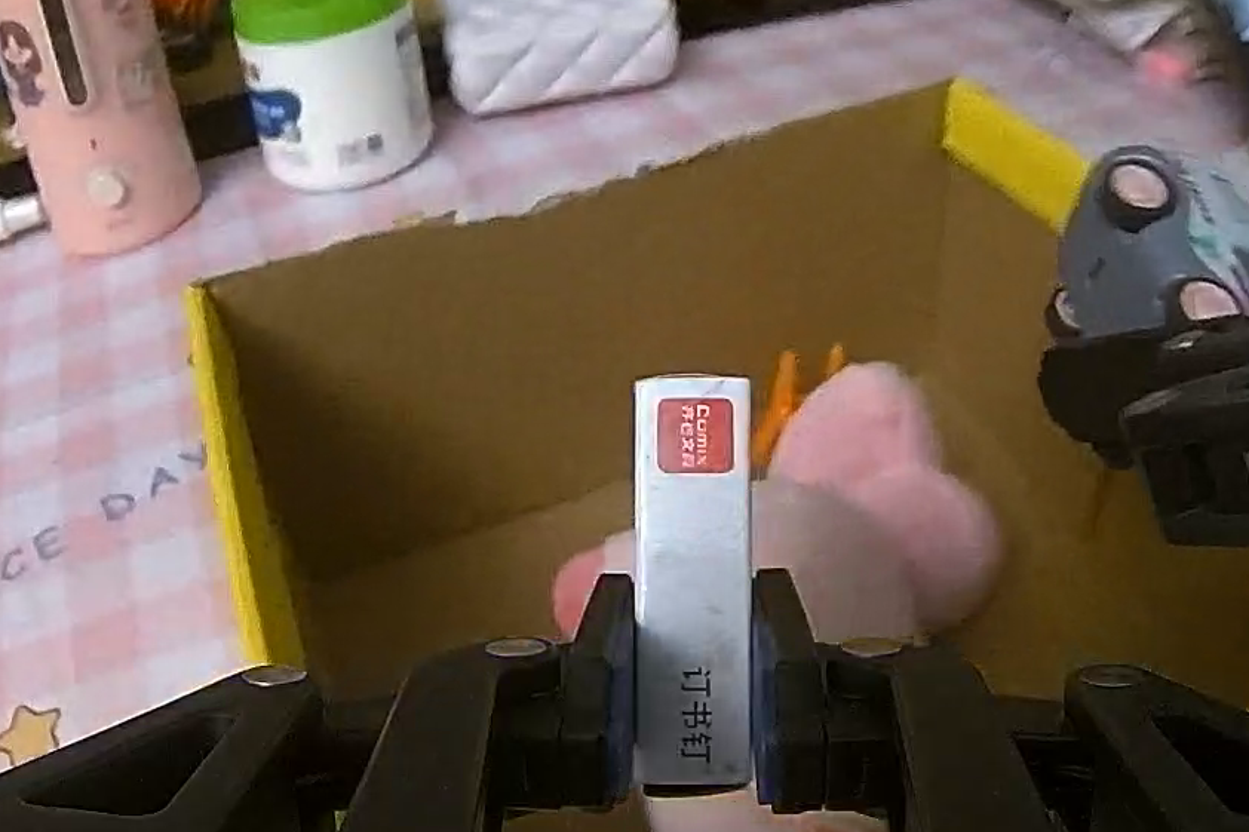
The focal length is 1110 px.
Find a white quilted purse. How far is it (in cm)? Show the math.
Pixel: (561, 34)
Endpoints: (443, 48), (675, 10)
Apparent size = √((675 − 443)² + (48 − 10)²) = 235 px
True size ≈ 12.6 cm
Distance = focal length × true size / apparent size = 1110 × 12.6 / 235 = 59.5 cm
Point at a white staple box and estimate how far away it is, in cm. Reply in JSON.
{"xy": [689, 567], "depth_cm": 13.0}
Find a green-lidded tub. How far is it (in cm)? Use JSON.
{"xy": [331, 74], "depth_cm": 50.0}
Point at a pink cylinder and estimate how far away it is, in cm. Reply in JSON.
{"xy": [86, 79], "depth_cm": 45.1}
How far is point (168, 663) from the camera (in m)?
0.31
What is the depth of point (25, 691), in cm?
29.7
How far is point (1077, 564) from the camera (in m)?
0.33
